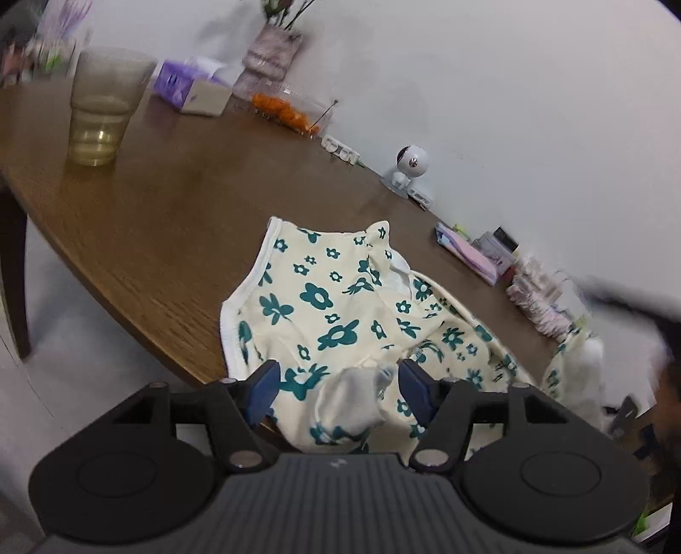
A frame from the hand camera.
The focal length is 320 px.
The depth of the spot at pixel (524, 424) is 7 cm.
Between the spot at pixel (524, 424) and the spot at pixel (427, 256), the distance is 48 cm.
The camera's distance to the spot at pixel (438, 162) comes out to 79 cm.
